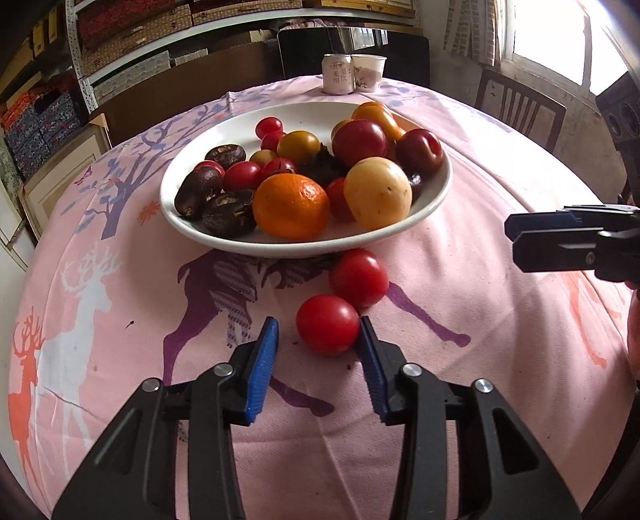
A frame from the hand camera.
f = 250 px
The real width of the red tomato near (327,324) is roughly 30 millimetres.
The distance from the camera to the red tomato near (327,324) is 108 millimetres.
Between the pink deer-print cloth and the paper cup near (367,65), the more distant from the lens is the paper cup.
